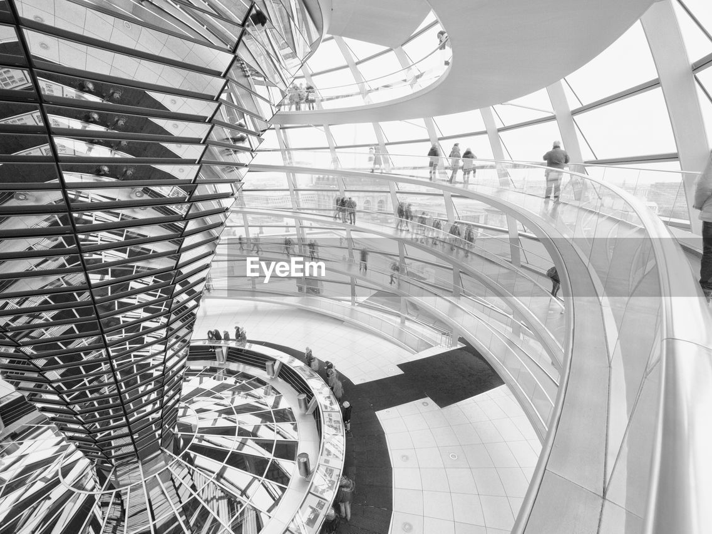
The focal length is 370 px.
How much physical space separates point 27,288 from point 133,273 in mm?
1332

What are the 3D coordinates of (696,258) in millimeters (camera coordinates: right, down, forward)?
(4968, -128, 5493)

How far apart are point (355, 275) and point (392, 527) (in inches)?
466

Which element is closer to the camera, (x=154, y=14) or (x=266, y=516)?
(x=154, y=14)

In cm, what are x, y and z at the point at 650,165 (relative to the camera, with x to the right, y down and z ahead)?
(759, -262, 967)

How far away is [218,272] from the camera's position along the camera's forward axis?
75.6ft

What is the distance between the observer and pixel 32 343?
19.2ft

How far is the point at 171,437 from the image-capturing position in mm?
10228

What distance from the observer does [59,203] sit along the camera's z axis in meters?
4.42

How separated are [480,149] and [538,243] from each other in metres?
4.81

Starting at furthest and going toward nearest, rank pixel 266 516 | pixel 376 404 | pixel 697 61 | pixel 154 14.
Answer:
pixel 376 404
pixel 266 516
pixel 697 61
pixel 154 14

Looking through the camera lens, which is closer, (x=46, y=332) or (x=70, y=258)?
(x=70, y=258)

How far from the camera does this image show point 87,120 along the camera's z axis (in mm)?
3995

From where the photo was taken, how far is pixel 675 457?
2.78 feet

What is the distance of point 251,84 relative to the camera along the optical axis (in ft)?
16.0

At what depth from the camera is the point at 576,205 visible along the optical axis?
792cm

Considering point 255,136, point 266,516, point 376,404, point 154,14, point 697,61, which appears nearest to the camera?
point 154,14

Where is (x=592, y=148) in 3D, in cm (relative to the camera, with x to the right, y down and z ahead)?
(731, -367, 1159)

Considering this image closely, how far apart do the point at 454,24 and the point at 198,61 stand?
4.73 meters

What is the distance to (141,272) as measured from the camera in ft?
19.6

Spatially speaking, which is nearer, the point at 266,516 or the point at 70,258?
the point at 70,258

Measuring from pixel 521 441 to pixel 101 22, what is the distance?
13854 mm

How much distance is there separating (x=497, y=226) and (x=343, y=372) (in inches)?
379
